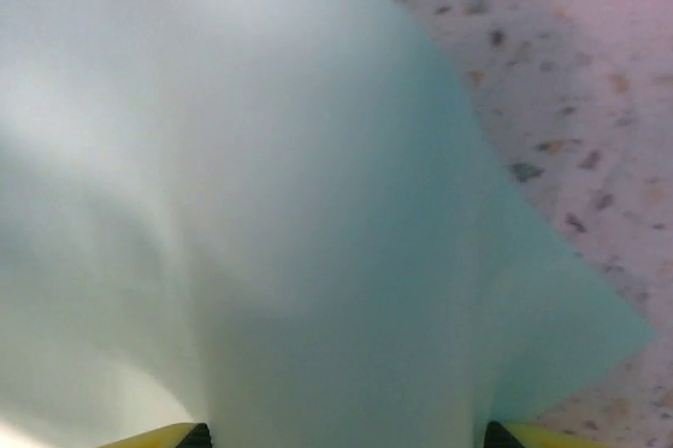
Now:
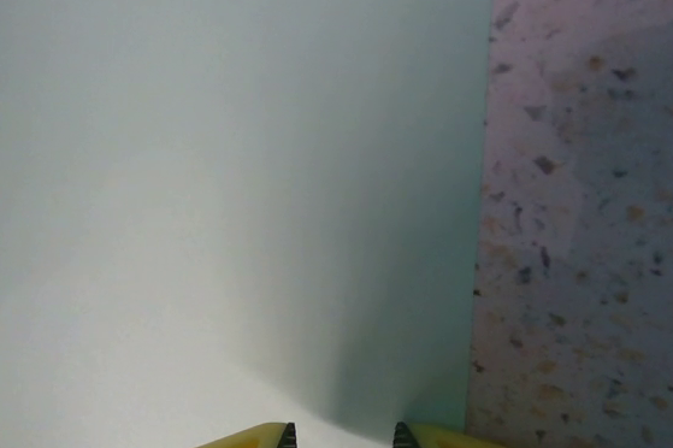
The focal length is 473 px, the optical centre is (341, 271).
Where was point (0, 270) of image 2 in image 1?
out of view
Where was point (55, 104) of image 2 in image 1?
out of view
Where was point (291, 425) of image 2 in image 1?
on the gripper
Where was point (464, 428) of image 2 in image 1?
on the gripper
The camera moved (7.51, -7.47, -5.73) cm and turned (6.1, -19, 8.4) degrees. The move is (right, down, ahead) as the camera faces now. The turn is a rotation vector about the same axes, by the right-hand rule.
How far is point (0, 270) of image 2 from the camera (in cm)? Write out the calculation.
In image 1: out of view, so can't triangulate
Estimated depth ≈ 15.9 cm
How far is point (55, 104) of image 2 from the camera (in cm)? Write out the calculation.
In image 1: out of view, so can't triangulate
Estimated depth ≈ 12.0 cm
